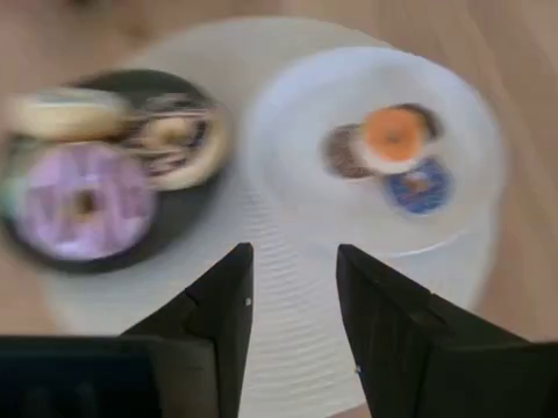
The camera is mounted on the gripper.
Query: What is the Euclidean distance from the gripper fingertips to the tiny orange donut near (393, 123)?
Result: 185 mm.
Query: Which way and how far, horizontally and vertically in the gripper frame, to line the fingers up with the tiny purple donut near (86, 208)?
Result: Left: 126 mm, then down: 33 mm.
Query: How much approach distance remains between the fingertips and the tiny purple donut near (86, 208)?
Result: 137 mm.
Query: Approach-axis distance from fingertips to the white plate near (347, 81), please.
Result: 251 mm.
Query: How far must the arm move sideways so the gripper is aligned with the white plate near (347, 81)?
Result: Right: 65 mm.
